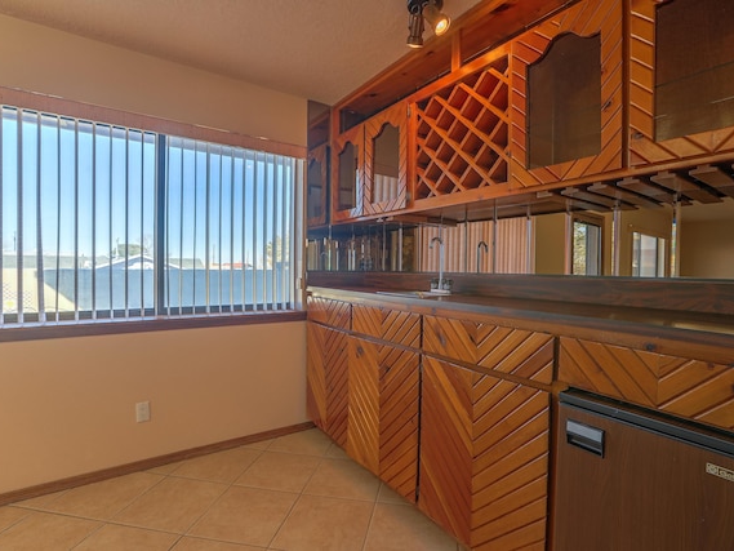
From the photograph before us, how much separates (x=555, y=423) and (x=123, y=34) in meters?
2.73

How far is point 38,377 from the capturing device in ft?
6.48

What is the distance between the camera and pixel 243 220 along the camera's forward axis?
2.56 metres

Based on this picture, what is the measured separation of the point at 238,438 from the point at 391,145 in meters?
2.18

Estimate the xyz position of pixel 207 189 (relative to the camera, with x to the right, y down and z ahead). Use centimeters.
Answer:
(-103, -56, 244)

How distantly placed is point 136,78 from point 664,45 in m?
2.56

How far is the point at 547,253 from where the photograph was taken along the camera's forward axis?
1829mm

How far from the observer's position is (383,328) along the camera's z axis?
1.91 meters

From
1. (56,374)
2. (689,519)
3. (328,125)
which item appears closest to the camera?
(689,519)

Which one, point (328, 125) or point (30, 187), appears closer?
point (30, 187)

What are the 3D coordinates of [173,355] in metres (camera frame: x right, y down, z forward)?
(-1.19, 0.49, 2.33)

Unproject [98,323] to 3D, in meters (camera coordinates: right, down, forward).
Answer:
(-1.49, 0.27, 2.12)

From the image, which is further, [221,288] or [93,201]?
[221,288]

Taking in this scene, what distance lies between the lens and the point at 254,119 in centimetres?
260

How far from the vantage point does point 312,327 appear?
2.68m

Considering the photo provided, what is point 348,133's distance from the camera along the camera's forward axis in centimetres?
273

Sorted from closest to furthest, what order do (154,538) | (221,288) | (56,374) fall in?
(154,538), (56,374), (221,288)

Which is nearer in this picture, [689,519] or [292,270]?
[689,519]

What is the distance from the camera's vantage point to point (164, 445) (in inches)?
91.0

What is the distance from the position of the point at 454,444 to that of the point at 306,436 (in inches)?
59.1

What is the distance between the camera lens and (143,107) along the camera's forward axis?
2.23 metres

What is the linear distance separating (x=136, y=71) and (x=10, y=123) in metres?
0.68

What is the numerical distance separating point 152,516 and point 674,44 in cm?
285
